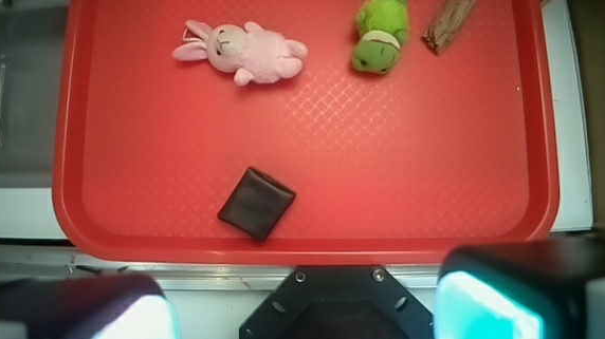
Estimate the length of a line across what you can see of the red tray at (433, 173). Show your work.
Physical size ≈ 40.9 cm
Edges: (60, 89), (550, 89)
Apparent size = 550 - 60 = 490 px
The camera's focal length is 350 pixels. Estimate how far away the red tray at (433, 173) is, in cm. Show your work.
Depth = focal length × physical size / apparent size = 350 × 40.9 / 490 = 29.2 cm
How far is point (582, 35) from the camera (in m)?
0.297
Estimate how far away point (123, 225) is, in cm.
28.1
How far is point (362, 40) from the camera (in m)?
0.270
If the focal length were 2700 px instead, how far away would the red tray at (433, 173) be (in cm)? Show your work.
Depth = focal length × physical size / apparent size = 2700 × 40.9 / 490 = 225.4 cm
